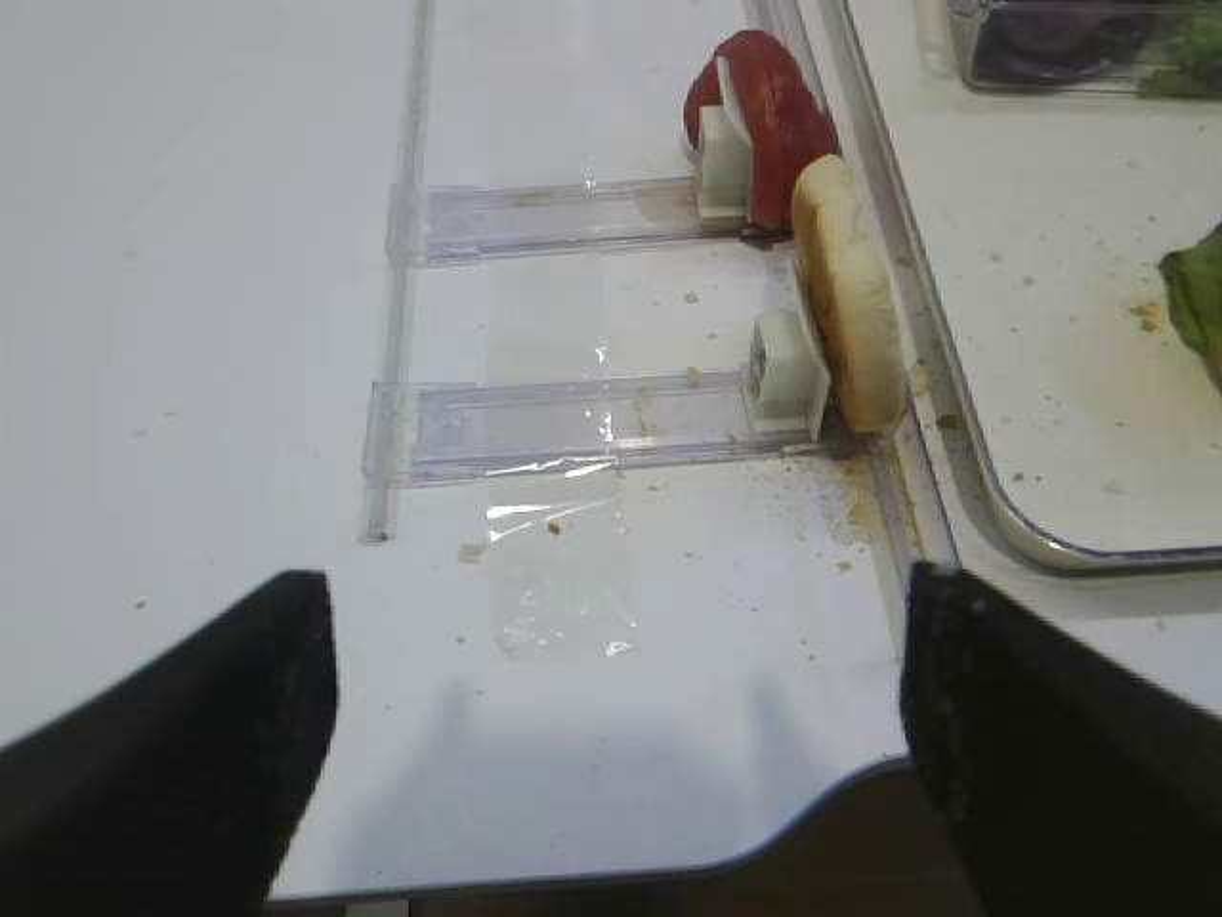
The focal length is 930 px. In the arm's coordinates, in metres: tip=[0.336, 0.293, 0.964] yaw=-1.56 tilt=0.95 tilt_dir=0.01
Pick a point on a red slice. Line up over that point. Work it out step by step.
Red slice: at (791, 132)
Going straight down, the gripper lands at: (618, 841)
Error right in the picture ≈ 0.064 m
Error up in the picture ≈ 0.222 m
Picture right, in the arm's axes = (cos(yaw), sin(yaw)) = (cos(-1.56), sin(-1.56)) = (0.011, -1.000)
Picture up, in the arm's axes = (-sin(yaw), cos(yaw)) = (1.000, 0.011)
Move = error right * picture right + error up * picture up = 0.064 * (0.011, -1.000) + 0.222 * (1.000, 0.011) = (0.223, -0.062) m
Target = tip + move = (0.336, 0.293) + (0.223, -0.062) = (0.559, 0.231) m
Distance to move = sqrt(0.223^2 + (-0.062)^2) = 0.231 m
Lined up before the move (within 0.02 m)? 0.231 >= 0.02, so no
